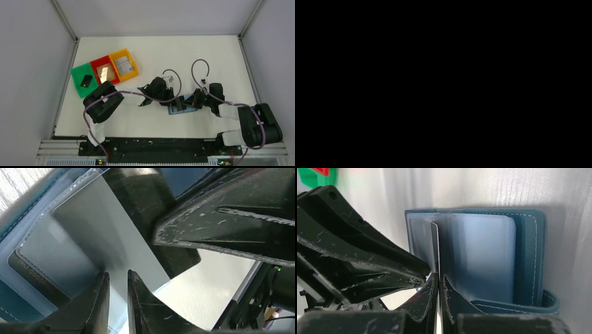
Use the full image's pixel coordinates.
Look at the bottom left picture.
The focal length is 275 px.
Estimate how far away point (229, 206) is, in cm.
13.5
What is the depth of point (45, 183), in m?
0.119
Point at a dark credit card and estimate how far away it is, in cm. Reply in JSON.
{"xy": [142, 194], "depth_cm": 13.4}
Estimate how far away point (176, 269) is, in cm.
16.6
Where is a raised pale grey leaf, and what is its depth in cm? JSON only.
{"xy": [97, 225], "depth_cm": 13.1}
